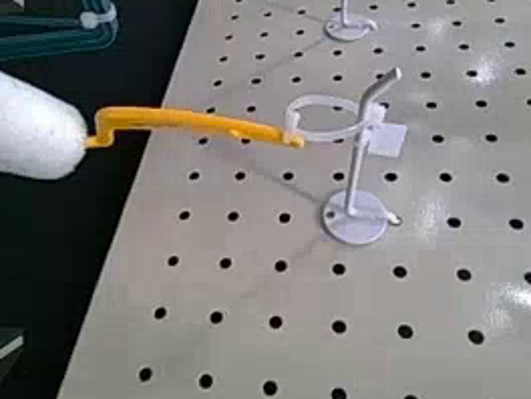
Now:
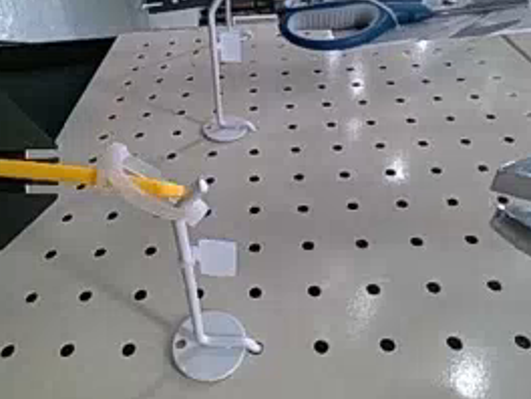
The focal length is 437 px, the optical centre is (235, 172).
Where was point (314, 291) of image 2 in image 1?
[446, 177]
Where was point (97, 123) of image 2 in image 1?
[220, 24]
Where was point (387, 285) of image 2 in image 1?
[516, 174]
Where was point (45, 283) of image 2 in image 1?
[203, 164]
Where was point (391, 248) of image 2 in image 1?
[520, 143]
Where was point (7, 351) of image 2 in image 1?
[183, 215]
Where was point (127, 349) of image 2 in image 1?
[283, 217]
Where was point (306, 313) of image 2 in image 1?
[439, 195]
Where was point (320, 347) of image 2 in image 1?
[453, 223]
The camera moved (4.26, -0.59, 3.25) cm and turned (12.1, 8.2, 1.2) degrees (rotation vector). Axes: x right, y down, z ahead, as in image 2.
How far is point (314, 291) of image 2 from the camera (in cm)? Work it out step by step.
Same point in image 1: (446, 177)
Lens distortion: small
With the camera's turn undone = (446, 177) rotated by (-12.1, -8.2, -1.2) degrees = (378, 264)
Shift in x = 378 - 314 = 64 px
Pixels from centre = 378 - 235 = 143 px
Depth = (focal length * move right - pixels from centre * move ahead) / shift = (437 * 4.26 - 143 * 3.25) / 64 = (1861.62 - 464.75) / 64 = 1396.87 / 64 = 21.8 cm
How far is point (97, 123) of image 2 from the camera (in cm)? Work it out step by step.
Same point in image 1: (220, 24)
Lens distortion: small
With the camera's turn undone = (220, 24) rotated by (-12.1, -8.2, -1.2) degrees = (157, 121)
Shift in x = 157 - 97 = 60 px
Pixels from centre = 157 - 235 = -78 px
Depth = (focal length * move right - pixels from centre * move ahead) / shift = (437 * 4.26 - (-78) * 3.25) / 60 = (1861.62 - (-253.5)) / 60 = 2115.12 / 60 = 35.3 cm
